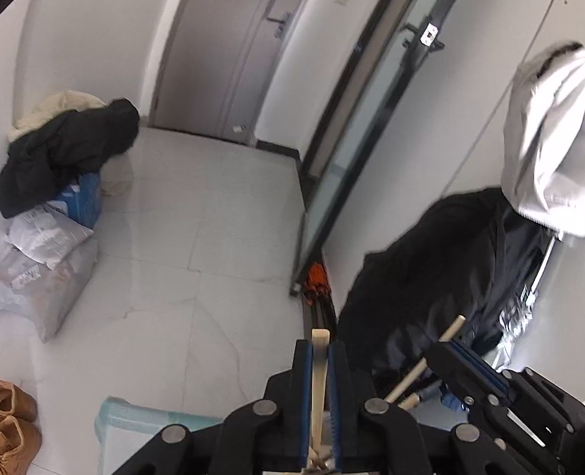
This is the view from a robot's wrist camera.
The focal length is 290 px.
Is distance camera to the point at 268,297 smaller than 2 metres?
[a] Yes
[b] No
a
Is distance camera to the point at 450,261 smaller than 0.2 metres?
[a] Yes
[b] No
b
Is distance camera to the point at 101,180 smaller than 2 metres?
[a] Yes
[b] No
a
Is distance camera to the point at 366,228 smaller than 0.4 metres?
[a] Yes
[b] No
b
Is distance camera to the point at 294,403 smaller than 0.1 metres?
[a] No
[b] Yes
b
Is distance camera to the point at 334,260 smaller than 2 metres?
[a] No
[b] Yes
b
